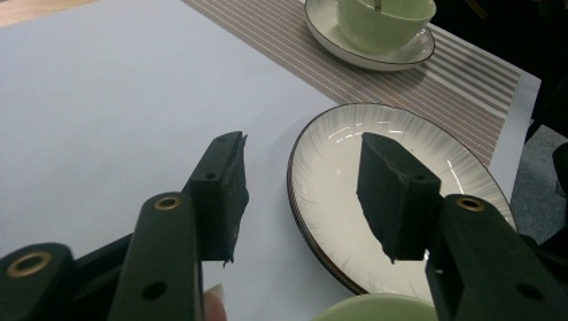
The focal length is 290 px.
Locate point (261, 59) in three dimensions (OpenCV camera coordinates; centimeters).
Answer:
(-2.4, -11.9, 34.3)

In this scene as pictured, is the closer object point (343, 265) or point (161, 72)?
point (343, 265)

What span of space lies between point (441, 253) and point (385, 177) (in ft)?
0.084

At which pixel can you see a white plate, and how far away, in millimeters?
(335, 221), 221 millimeters

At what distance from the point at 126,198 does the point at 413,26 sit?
0.338 m

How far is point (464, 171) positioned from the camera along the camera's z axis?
0.849 ft

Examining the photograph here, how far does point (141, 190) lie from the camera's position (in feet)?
0.723

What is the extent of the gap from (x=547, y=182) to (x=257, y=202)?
1.590 meters

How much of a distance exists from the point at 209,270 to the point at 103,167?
0.384 feet

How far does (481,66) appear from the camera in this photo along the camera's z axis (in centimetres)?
43.5

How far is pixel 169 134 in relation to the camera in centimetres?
25.5

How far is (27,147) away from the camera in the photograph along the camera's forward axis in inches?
8.75

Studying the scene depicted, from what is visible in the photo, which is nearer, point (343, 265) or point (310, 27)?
point (343, 265)

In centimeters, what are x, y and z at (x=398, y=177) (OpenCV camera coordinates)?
(3.2, 0.5, 7.9)

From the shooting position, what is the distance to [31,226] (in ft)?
0.626

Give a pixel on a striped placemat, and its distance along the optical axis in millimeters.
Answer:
[428,91], 370 millimeters

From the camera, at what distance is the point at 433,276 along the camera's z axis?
0.236 feet

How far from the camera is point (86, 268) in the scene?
0.064 m

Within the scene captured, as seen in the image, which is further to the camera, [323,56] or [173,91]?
[323,56]
